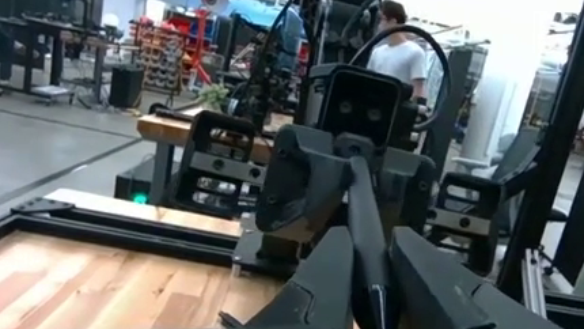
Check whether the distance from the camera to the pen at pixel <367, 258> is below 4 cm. No.
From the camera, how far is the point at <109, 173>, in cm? Around 372.7 cm.
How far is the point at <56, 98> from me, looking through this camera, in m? Roughly 5.801 m from the viewpoint.
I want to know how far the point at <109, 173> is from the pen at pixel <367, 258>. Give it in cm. Roughly 391.6 cm.
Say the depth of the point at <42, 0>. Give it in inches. That's 205.9 in.
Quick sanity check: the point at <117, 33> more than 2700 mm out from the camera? Yes.
